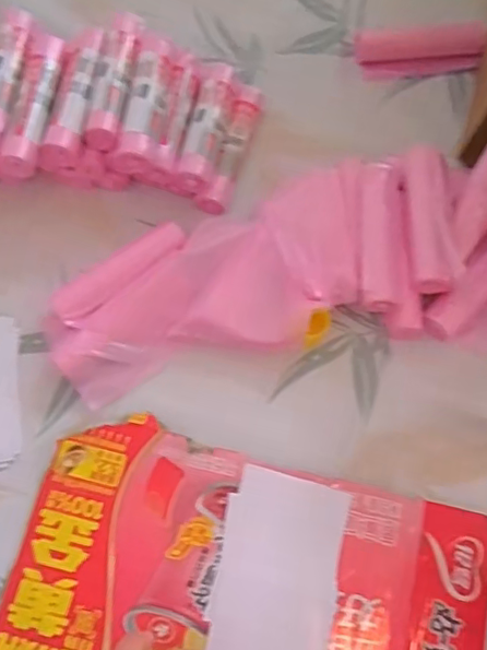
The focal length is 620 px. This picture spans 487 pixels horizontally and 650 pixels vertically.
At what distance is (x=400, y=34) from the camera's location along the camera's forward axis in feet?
1.876

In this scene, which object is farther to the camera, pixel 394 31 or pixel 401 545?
pixel 394 31

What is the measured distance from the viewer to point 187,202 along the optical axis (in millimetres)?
520

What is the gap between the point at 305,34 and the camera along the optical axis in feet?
1.943

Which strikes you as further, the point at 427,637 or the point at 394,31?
the point at 394,31

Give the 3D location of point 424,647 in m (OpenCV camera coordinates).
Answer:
(0.120, 0.214, 0.420)

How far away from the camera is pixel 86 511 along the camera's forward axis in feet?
1.441

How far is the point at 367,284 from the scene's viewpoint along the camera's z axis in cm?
47.7

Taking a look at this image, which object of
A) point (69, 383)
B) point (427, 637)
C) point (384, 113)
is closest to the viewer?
point (427, 637)

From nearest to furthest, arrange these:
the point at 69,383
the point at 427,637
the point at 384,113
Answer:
the point at 427,637 → the point at 69,383 → the point at 384,113

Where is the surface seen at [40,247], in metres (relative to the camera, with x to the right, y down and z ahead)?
(-0.165, -0.063, 0.503)

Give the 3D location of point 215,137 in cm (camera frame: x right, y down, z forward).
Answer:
(-2.3, -15.5, 51.2)

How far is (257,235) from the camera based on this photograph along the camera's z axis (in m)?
0.498

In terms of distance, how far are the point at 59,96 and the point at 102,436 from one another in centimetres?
26.4

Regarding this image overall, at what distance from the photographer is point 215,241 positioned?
0.499m

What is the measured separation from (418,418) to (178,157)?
275mm

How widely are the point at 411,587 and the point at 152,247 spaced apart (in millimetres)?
312

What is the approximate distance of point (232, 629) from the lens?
420 millimetres

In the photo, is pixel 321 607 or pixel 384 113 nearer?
pixel 321 607

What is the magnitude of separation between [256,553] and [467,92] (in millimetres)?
444

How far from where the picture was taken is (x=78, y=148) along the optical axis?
0.481 metres

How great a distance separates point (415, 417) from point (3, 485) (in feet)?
1.001

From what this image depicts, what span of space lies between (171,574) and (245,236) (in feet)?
0.843
